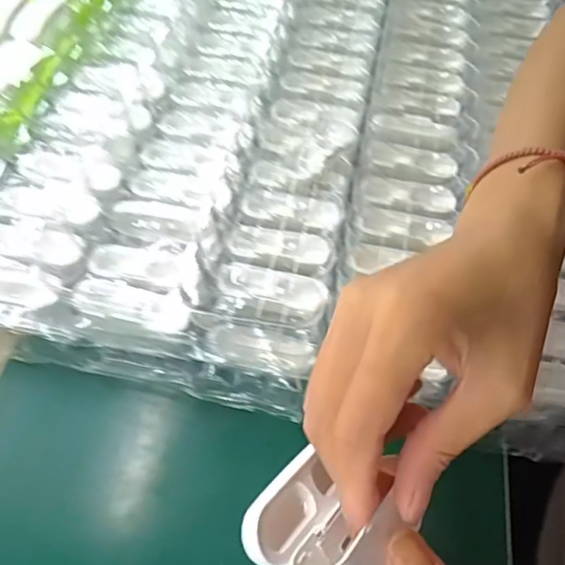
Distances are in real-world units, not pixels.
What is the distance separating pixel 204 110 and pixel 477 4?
25.0 cm

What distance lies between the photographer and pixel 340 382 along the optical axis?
189mm

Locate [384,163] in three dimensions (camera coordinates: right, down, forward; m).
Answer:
(0.072, -0.082, 0.382)

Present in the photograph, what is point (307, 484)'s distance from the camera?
20.6cm

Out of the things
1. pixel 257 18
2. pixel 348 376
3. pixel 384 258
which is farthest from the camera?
pixel 257 18

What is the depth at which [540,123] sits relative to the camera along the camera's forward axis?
1.004 ft

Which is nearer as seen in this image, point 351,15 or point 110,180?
point 110,180

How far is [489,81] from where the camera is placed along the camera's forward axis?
43.6 centimetres

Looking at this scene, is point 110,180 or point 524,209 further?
point 110,180

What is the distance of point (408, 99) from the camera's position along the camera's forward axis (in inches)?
16.31

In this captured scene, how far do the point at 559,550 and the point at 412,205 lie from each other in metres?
0.269

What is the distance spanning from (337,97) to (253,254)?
0.155 m

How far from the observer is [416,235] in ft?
1.166

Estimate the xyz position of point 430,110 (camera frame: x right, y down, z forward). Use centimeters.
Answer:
(11.1, -12.7, 40.6)

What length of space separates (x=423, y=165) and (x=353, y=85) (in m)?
0.100

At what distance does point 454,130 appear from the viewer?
38.3cm

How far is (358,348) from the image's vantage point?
18.6 cm

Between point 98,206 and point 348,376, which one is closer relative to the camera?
point 348,376

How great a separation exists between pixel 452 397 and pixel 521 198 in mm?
87

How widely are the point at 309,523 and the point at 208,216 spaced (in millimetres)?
209

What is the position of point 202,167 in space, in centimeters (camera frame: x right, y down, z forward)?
(-5.1, -7.5, 37.2)

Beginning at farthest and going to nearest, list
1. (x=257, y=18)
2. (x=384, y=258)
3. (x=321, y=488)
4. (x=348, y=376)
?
(x=257, y=18) → (x=384, y=258) → (x=321, y=488) → (x=348, y=376)

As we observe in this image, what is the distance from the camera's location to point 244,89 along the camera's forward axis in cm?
41.6
